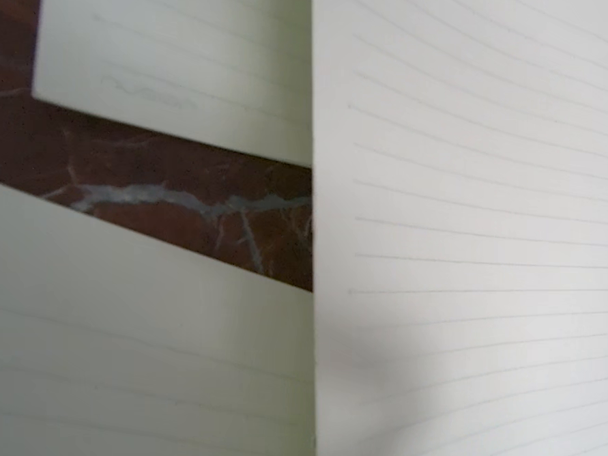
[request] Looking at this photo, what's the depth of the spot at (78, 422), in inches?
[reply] Around 4.0 in
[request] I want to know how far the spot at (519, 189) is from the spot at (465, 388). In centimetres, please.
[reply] Around 6.0 cm
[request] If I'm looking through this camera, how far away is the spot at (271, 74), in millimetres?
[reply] Around 123 mm
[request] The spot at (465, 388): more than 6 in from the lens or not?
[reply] No
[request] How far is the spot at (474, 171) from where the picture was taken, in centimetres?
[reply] Around 12.7 cm
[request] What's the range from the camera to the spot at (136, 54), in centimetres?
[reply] Around 11.4 cm
